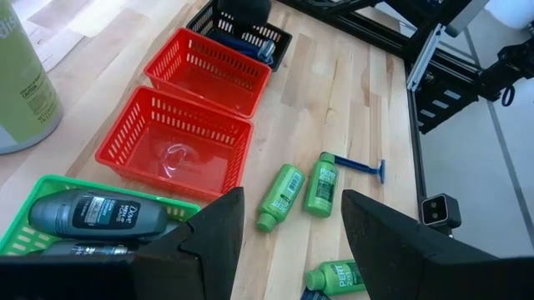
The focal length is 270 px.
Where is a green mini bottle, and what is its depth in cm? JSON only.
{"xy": [321, 186], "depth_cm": 38.1}
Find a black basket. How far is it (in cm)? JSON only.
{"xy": [212, 20], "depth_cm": 48.6}
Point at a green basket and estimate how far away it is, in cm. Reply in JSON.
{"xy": [22, 241], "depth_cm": 23.5}
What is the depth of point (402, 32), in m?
0.739
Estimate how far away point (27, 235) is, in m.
0.238
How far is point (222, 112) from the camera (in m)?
0.349
